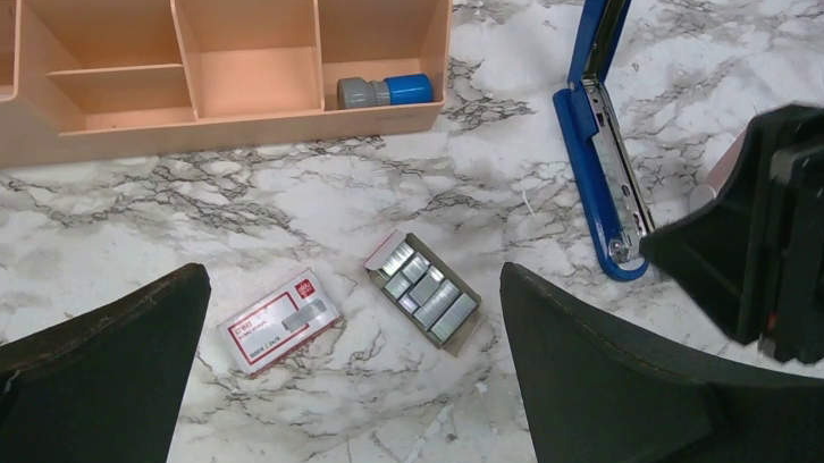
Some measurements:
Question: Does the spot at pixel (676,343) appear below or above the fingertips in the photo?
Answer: Below.

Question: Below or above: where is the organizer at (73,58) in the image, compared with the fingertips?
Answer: Above.

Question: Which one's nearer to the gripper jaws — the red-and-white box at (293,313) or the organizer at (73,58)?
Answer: The red-and-white box.

